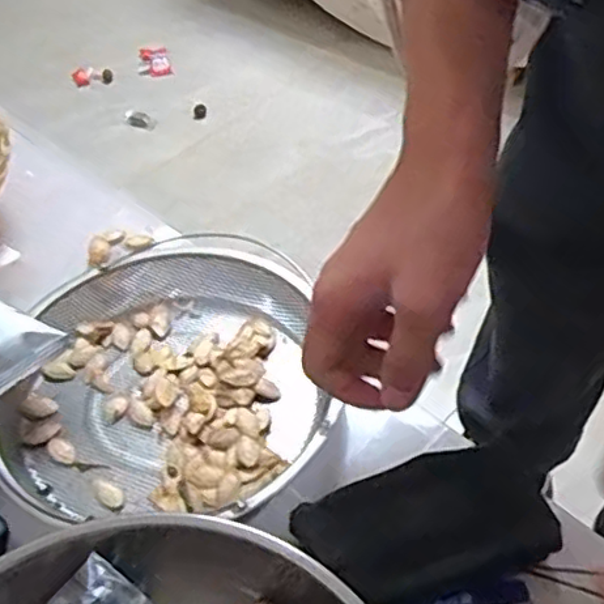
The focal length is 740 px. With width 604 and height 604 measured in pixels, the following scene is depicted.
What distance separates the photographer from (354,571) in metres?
0.35

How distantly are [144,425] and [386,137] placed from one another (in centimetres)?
103.2

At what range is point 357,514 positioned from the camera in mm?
370

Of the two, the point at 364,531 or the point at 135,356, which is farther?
the point at 135,356

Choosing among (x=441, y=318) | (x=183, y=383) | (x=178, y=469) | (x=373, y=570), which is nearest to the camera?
(x=441, y=318)

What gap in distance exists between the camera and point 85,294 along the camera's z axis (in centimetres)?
52.5

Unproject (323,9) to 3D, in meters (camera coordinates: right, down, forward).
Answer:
(0.049, -0.680, 1.760)

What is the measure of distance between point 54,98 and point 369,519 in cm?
167.1

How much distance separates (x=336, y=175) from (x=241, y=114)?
0.31 metres

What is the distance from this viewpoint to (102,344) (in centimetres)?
49.6

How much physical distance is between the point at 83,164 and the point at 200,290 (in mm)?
943

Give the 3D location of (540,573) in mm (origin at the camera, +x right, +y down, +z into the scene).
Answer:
(120, 136, 370)

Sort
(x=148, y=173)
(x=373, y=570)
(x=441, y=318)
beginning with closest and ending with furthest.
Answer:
1. (x=441, y=318)
2. (x=373, y=570)
3. (x=148, y=173)

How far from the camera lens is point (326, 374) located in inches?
14.68

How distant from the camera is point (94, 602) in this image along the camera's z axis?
1.116 ft

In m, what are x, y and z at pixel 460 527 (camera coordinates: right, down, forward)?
(0.077, 0.110, 0.359)

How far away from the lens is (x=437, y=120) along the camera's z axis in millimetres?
329

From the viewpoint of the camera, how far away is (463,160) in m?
0.32

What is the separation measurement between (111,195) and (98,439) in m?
0.95

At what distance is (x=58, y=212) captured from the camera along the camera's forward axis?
50.21 inches

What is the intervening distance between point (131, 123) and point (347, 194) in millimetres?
501

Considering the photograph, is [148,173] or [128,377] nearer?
[128,377]

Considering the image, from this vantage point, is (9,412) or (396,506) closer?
(396,506)
